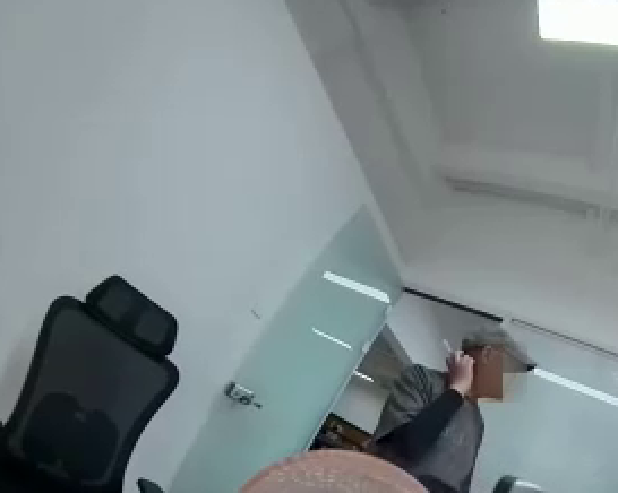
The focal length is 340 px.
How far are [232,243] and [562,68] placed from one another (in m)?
2.071

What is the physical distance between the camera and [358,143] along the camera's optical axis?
7.441 ft

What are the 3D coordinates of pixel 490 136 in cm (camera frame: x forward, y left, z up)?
(242.7, -126.2, 90.5)

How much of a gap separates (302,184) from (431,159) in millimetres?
1322

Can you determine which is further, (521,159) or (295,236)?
(521,159)

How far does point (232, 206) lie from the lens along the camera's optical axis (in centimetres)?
174.9

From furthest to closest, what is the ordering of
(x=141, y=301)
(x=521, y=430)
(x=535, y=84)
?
(x=535, y=84) → (x=521, y=430) → (x=141, y=301)

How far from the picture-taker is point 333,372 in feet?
7.426

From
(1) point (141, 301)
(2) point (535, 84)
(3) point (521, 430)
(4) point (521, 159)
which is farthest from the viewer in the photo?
(4) point (521, 159)

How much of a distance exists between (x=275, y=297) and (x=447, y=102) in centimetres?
186.3

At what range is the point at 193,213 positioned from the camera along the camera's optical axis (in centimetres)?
163.9

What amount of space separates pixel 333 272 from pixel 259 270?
0.506m

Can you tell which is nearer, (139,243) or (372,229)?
(139,243)

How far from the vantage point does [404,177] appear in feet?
8.599

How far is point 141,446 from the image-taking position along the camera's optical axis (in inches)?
59.33

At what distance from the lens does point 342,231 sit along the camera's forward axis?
7.195ft

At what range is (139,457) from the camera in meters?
1.493

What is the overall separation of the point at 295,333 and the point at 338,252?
557 millimetres

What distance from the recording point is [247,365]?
6.103 ft

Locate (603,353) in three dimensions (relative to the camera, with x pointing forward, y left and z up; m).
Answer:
(1.472, -1.727, -0.537)

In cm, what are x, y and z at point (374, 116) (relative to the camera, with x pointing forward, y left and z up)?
(232.6, -38.1, 86.1)

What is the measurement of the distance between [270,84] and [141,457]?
1.837 metres

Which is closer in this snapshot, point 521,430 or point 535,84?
point 521,430
